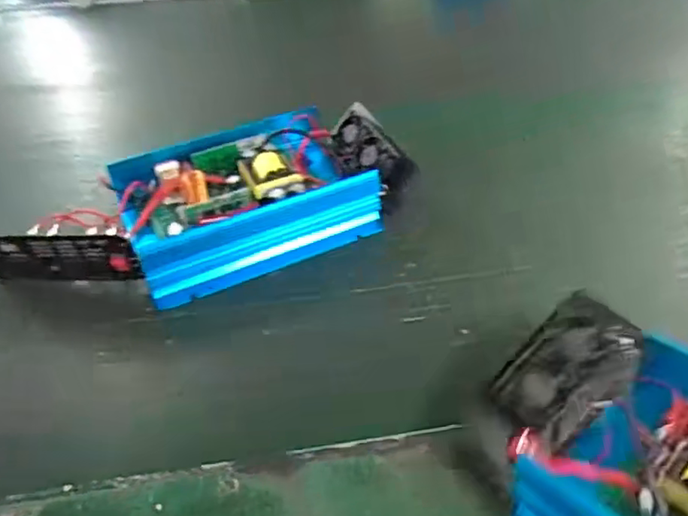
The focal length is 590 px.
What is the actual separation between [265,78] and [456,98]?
0.455 metres

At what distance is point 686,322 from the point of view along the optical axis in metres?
2.048

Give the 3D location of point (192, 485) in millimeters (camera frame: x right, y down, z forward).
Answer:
(-96, 144, 380)

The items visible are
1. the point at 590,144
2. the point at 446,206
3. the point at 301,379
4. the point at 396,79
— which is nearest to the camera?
the point at 301,379

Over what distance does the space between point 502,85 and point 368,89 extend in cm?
33.3

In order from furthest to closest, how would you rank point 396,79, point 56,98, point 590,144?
point 590,144 > point 396,79 > point 56,98

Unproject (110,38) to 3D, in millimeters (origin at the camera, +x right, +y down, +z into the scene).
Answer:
(-421, -395, 1082)

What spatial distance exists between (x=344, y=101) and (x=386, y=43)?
0.160m

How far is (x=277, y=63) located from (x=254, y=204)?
2.758 feet

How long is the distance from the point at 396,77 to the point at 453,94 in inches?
5.74

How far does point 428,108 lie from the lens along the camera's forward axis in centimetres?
140.1

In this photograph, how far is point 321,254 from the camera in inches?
21.02

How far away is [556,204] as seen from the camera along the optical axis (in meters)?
1.855

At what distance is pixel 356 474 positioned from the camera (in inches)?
14.92

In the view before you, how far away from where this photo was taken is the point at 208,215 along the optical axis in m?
0.517

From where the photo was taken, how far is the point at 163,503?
0.372 meters

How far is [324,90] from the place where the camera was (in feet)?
4.422

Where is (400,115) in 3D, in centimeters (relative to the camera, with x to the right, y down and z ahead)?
(13.4, -33.9, 141.0)

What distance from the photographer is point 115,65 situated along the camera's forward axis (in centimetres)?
111.3

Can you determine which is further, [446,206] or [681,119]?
[681,119]

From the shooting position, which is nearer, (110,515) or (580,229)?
(110,515)

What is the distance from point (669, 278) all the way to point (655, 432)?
6.158ft

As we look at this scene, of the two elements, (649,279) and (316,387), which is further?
(649,279)
